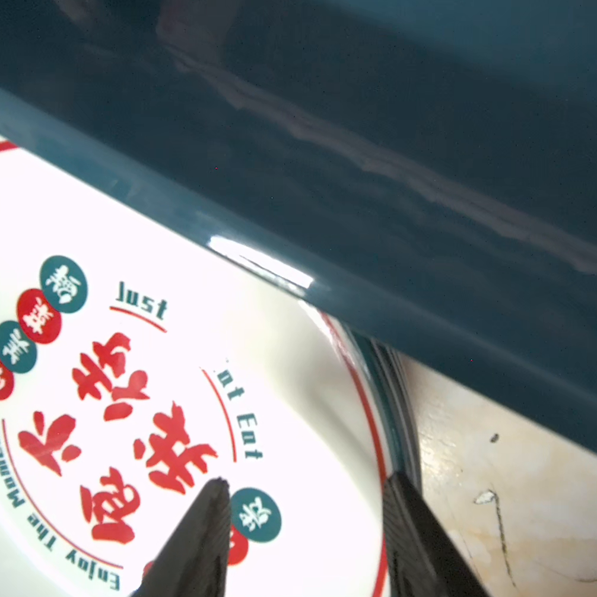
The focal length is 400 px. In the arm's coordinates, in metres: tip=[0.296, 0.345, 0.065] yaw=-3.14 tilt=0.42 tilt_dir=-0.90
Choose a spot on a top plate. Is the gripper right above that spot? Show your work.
Top plate: pixel (69, 367)
Where the gripper would land: (320, 448)
Offset right in the picture ≈ -0.093 m
Offset up in the picture ≈ 0.011 m
Picture right, in the arm's axes = (cos(yaw), sin(yaw)) = (cos(-3.14), sin(-3.14)) = (-1.000, -0.002)
Picture up, in the arm's axes = (-sin(yaw), cos(yaw)) = (0.002, -1.000)
Move = offset right × picture right + offset up × picture up = -0.093 × (-1.000, -0.002) + 0.011 × (0.002, -1.000) = (0.093, -0.011) m
New position = tip + move = (0.296, 0.345) + (0.093, -0.011) = (0.389, 0.334) m
Distance to move = √(0.093² + (-0.011)²) = 0.094 m
Lined up (within 0.02 m)? 0.094 ≥ 0.02, so no
